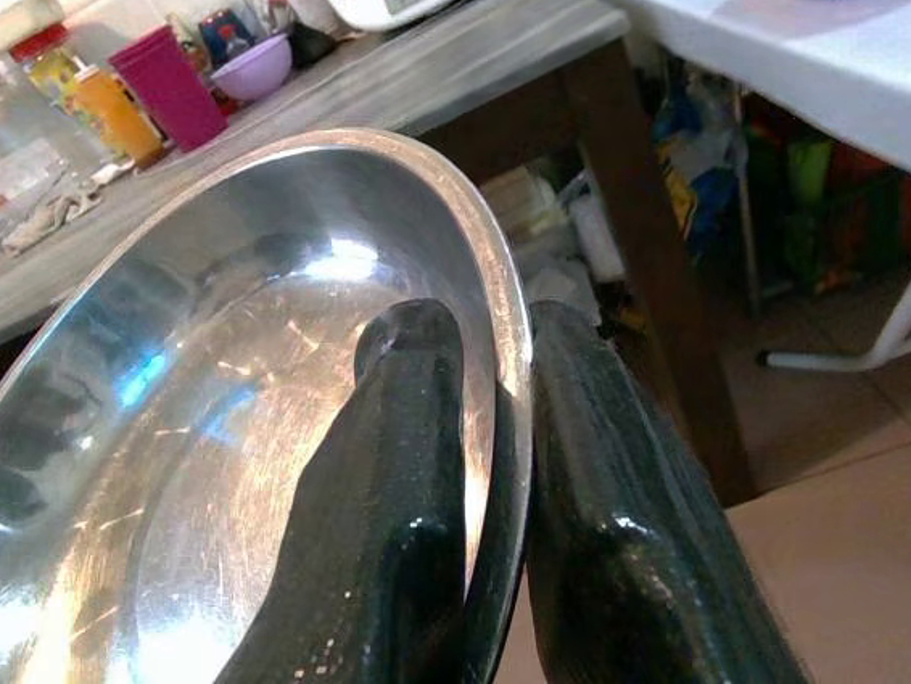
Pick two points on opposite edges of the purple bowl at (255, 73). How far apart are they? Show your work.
True size ≈ 11.8 cm
Edges: (224, 91), (290, 54)
Size in pixels = √((290 − 224)² + (91 − 54)²) = 76 px
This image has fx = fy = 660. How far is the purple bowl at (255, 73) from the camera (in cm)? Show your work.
Distance = focal length × true size ÷ size in pixels = 660 × 11.8 ÷ 76 = 102.5 cm
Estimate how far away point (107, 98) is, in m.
0.963
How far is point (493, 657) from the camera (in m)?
0.067
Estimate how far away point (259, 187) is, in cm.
16.7
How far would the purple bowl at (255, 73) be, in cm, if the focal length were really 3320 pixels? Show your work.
Distance = focal length × true size ÷ size in pixels = 3320 × 11.8 ÷ 76 = 515.5 cm
